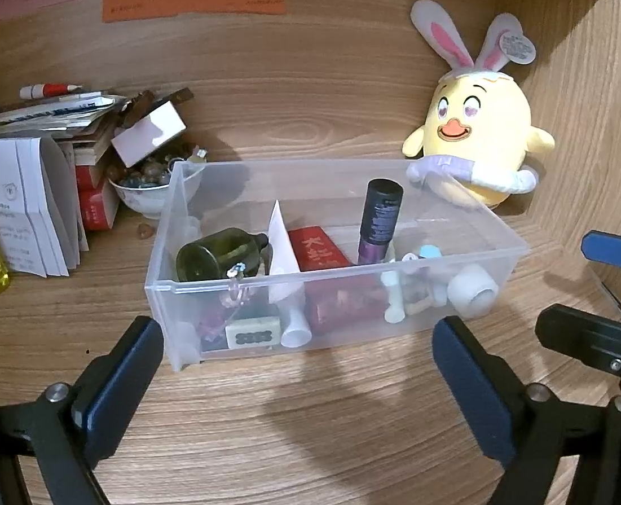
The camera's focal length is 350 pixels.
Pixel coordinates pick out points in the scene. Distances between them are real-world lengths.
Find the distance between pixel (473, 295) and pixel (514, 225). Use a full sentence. Pixel (473, 295) and pixel (514, 225) are 219 millimeters apart.
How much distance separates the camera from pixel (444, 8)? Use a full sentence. From the viewpoint of this photo, pixel (444, 8) is 361 millimeters away.
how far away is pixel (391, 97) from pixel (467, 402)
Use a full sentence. The 3D distance between pixel (467, 402) and pixel (391, 97) comes to 432 millimeters.
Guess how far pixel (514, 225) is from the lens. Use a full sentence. Seen from the camera, pixel (514, 225) lies at a depth of 397 millimeters.
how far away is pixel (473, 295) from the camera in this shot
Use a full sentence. In camera coordinates, pixel (473, 295) has a depth of 244 millimeters.
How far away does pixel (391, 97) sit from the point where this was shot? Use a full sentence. Measured from the camera, pixel (391, 97) is 428 millimeters away.
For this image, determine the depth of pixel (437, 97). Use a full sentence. The depth of pixel (437, 97) is 391 millimeters.
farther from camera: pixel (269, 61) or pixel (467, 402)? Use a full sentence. Of pixel (269, 61) and pixel (467, 402), the more remote from the camera is pixel (269, 61).
